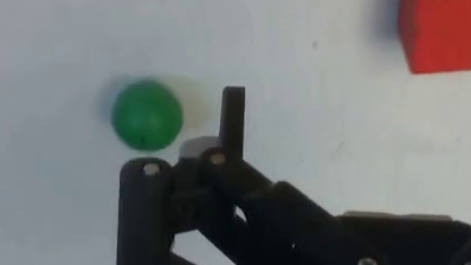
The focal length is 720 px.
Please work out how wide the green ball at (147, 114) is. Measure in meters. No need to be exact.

0.04 m

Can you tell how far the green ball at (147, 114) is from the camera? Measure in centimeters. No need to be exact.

43 cm

